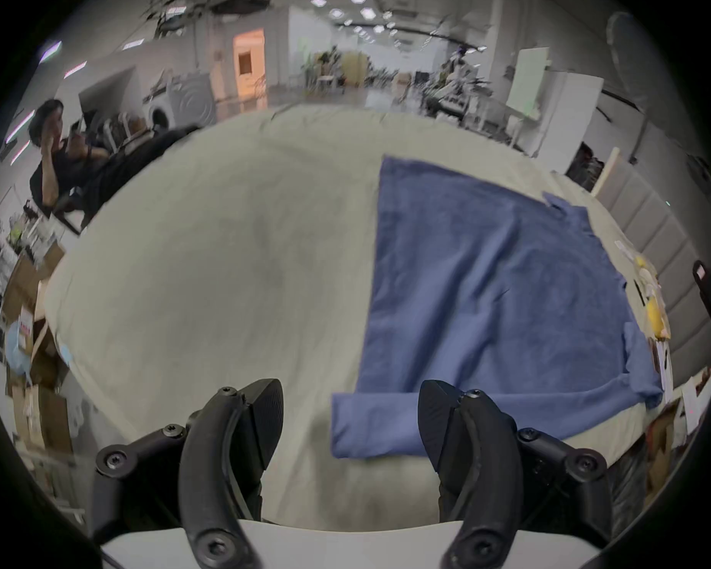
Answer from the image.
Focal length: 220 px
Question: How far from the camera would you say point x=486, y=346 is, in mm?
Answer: About 167 mm.

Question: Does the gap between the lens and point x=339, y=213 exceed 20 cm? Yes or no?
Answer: Yes.

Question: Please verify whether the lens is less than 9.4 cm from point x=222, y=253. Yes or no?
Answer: No.

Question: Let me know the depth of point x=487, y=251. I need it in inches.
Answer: About 9.4 in.

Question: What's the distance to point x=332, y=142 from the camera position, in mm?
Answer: About 402 mm.

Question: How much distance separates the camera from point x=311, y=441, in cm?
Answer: About 12.3 cm.

